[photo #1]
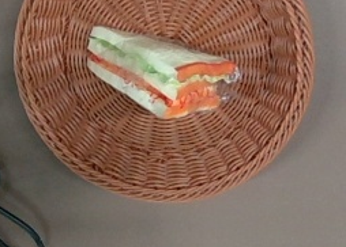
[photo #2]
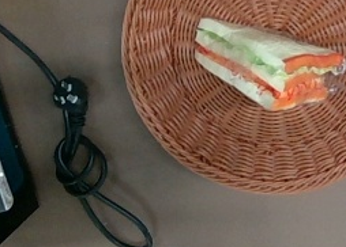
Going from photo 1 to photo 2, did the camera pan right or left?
left
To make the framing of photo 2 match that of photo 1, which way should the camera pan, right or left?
right
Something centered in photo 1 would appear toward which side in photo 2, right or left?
right
